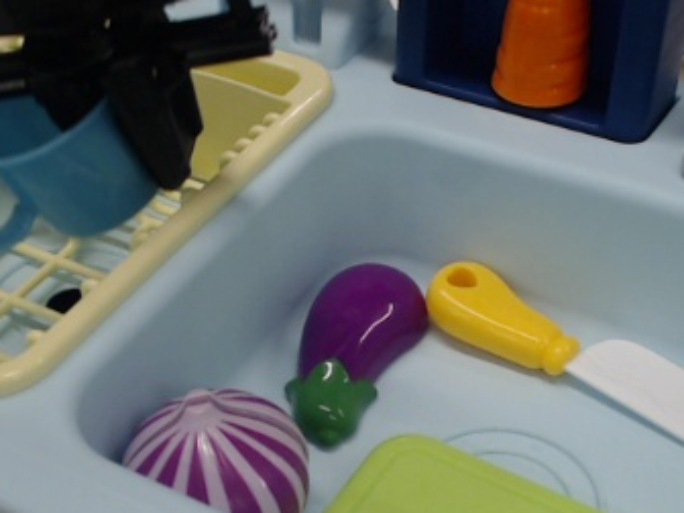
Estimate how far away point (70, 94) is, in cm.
35.6
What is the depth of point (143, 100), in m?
0.354
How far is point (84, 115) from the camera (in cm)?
36.2
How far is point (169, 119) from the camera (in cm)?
36.0
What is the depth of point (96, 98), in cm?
36.8
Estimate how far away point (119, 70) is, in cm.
34.6
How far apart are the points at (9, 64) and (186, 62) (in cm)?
5.5
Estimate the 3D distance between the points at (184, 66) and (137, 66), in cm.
1.6
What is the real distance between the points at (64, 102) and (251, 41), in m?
0.059
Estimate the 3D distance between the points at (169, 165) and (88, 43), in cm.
4.3
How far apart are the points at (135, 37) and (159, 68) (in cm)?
1.1
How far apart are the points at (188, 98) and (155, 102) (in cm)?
3.1
